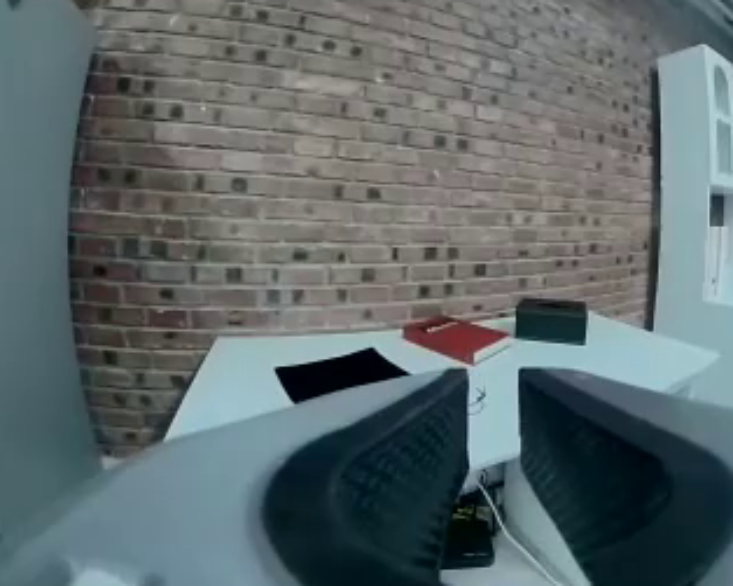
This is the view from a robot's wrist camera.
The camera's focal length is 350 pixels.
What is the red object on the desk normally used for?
It is a book, which is normally used for reading.
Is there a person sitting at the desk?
No, nobody is sitting there.
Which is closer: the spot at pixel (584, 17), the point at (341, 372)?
the point at (341, 372)
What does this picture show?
A gripper with two dark fingers faces a white desk holding a red book, a flat black item and a dark box, with a brick wall behind it.
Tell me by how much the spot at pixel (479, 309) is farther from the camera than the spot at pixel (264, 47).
12.4 inches
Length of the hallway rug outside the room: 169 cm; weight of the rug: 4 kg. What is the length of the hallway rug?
The hallway rug is 169 cm long.
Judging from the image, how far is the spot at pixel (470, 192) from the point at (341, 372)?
26.0 inches
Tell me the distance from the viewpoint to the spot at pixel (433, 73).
36.8 inches
